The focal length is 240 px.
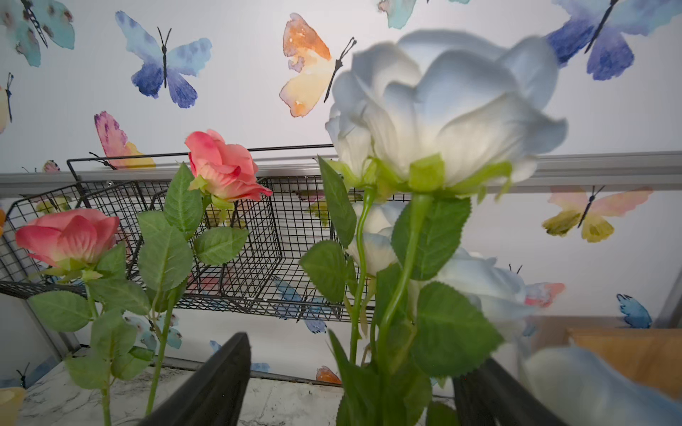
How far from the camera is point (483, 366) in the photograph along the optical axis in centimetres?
7.2

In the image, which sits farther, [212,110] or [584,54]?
[212,110]

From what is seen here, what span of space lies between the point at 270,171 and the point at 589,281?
500mm

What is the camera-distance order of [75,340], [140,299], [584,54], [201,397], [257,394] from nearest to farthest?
1. [201,397]
2. [140,299]
3. [584,54]
4. [257,394]
5. [75,340]

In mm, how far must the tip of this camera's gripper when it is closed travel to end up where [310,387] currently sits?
463

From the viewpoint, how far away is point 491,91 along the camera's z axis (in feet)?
0.212

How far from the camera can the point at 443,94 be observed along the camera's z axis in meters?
0.068

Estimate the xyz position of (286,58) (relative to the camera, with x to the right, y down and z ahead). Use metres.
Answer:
(-0.076, -0.192, 0.322)

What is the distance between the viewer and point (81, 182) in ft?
1.251

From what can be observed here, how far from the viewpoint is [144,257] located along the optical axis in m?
0.208

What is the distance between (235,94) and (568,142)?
454 mm

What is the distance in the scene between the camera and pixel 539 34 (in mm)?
276

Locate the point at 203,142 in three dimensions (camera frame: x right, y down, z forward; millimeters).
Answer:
(-125, -58, 214)

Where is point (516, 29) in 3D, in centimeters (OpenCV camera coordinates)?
(20.2, -19.8, 27.7)

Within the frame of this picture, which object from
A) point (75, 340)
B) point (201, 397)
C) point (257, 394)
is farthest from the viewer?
point (75, 340)

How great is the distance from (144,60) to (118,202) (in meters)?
0.225

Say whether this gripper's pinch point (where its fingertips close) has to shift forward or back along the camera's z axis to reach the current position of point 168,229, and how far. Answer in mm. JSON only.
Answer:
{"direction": "forward", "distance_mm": 110}

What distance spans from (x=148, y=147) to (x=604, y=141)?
0.656 metres

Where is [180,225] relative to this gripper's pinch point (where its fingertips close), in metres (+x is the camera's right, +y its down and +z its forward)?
(-0.155, -0.038, 0.133)

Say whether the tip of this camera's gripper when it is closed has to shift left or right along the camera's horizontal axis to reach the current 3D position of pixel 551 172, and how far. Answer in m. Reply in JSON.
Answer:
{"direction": "right", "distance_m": 0.260}

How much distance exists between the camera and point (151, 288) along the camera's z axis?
0.213m

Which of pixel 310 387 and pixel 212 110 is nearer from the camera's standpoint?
pixel 212 110

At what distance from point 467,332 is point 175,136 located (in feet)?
1.498

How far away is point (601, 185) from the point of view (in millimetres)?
319

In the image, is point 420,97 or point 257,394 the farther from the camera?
point 257,394

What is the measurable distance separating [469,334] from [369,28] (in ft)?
1.101

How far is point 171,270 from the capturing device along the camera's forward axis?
0.214 metres
